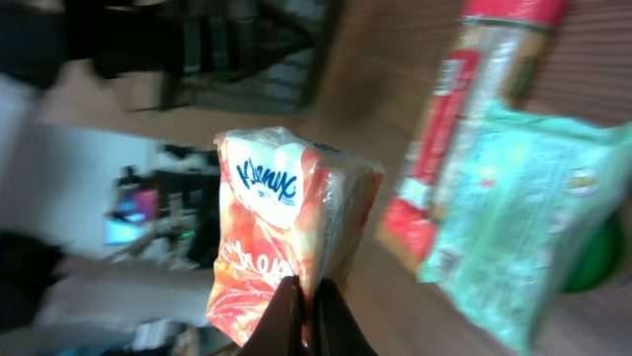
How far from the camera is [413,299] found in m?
0.356

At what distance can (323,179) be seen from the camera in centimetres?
9.0

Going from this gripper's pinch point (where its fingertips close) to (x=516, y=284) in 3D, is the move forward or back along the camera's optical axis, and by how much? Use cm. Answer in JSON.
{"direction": "forward", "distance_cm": 6.4}

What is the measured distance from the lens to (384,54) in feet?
1.474

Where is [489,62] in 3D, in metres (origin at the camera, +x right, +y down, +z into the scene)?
(0.148, -0.095, 0.267)

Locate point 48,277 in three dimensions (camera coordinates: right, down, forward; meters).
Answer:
(-0.282, 0.107, 0.338)

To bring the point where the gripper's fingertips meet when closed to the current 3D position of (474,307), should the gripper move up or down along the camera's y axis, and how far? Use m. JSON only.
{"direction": "down", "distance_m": 0.041}

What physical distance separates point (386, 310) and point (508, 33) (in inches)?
12.48

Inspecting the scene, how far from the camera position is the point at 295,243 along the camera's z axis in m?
0.096

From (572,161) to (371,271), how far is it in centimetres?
31.2

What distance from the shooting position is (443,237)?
0.202 metres

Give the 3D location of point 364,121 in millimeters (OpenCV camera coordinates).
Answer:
(76, -82, 473)

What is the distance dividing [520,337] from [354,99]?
0.404 m

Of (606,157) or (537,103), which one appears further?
(537,103)

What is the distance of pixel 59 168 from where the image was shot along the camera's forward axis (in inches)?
89.55

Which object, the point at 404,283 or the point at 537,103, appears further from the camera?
the point at 404,283

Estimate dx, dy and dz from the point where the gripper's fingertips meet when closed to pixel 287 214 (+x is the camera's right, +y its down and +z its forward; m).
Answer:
(-0.007, -0.023, 0.003)

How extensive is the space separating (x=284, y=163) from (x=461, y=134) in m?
0.239

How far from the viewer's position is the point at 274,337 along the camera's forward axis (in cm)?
6.0

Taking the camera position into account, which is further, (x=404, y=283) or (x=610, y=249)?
(x=404, y=283)

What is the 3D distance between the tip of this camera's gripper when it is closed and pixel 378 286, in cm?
34.0

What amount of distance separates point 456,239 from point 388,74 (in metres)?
0.300

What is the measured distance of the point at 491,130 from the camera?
0.182 metres

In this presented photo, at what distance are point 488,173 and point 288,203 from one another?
0.135 m

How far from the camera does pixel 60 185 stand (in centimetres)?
230.3

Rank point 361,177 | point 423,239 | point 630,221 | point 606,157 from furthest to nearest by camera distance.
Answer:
point 423,239 > point 630,221 > point 606,157 > point 361,177

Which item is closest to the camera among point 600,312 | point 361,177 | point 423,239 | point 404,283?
point 361,177
